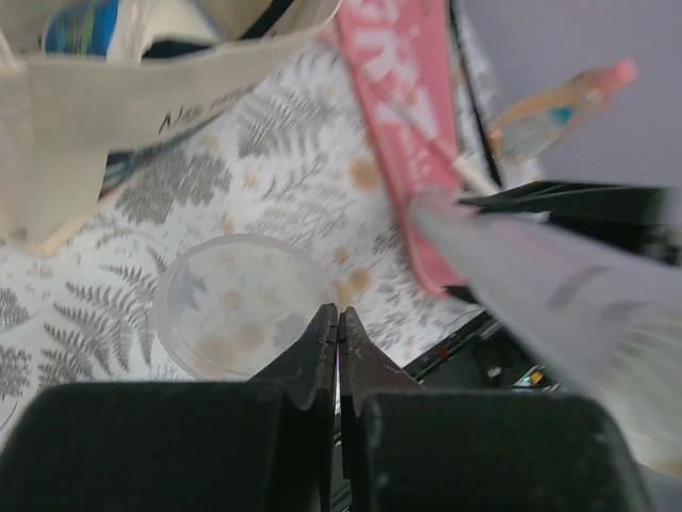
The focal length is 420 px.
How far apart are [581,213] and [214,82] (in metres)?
0.236

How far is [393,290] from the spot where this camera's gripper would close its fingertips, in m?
0.373

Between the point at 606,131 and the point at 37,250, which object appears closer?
the point at 37,250

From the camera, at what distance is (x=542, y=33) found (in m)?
0.707

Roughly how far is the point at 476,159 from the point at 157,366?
1.769ft

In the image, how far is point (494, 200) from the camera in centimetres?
29.1

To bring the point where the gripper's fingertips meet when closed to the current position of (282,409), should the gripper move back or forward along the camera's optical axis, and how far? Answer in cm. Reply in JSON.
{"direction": "back", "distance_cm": 11.0}

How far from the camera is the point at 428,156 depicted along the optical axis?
58.5 cm

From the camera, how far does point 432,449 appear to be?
31 mm

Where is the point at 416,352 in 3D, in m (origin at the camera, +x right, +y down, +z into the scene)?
(0.090, 0.113, 0.508)

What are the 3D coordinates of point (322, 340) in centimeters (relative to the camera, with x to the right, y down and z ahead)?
(-0.5, 2.0, 10.5)

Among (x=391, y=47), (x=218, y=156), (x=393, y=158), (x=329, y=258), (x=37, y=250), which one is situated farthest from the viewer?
(x=391, y=47)

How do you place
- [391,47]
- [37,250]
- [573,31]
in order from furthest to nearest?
[573,31]
[391,47]
[37,250]

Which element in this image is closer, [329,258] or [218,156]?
[218,156]

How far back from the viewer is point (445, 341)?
53.8 centimetres

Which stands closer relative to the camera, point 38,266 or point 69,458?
point 69,458

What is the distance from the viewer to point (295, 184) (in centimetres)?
48.8

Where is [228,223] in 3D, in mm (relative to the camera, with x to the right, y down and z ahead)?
(-119, -38, 435)

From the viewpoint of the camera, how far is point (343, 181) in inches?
20.52

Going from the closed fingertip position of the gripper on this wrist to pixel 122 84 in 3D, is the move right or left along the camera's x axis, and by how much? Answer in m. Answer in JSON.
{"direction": "left", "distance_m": 0.098}

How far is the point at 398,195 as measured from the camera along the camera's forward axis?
1.773 feet

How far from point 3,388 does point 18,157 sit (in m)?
0.216

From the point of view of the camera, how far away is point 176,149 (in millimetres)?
429

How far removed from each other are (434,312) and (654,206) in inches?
12.91

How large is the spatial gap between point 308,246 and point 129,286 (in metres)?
0.188

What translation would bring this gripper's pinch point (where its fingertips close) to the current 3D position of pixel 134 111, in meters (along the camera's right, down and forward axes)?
(-0.107, -0.097, 0.066)

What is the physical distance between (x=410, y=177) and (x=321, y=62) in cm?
19.5
